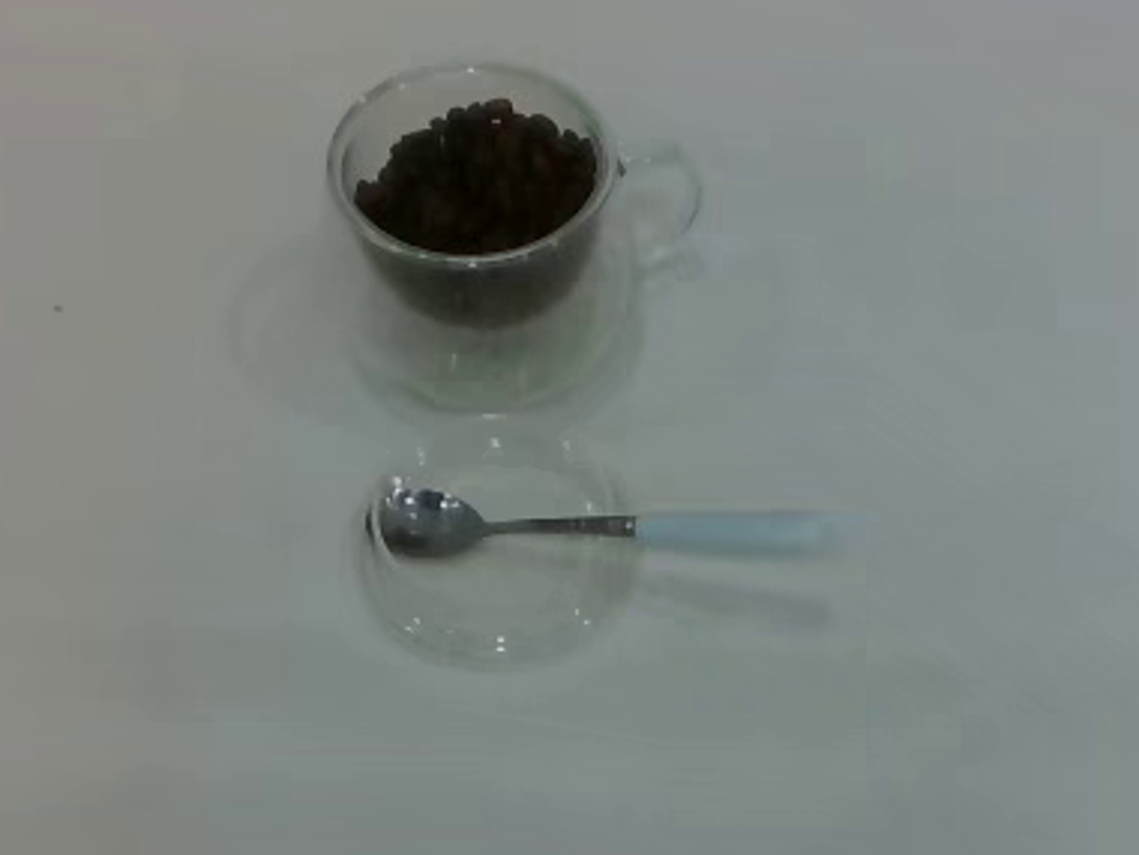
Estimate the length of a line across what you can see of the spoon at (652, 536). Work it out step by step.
Actual size ≈ 14.1 cm
Edge pixels: (370, 516), (818, 549)
Size in the image = √((818 - 370)² + (549 - 516)²) = 449 px
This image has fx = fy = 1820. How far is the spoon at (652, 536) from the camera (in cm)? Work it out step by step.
Depth = focal length × actual size / size in the image = 1820 × 14.1 / 449 = 57.2 cm
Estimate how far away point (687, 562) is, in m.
0.572
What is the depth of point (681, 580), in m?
0.568
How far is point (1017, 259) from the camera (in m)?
0.640
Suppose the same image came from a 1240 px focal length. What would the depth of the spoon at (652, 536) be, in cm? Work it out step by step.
Depth = focal length × actual size / size in the image = 1240 × 14.1 / 449 = 38.9 cm
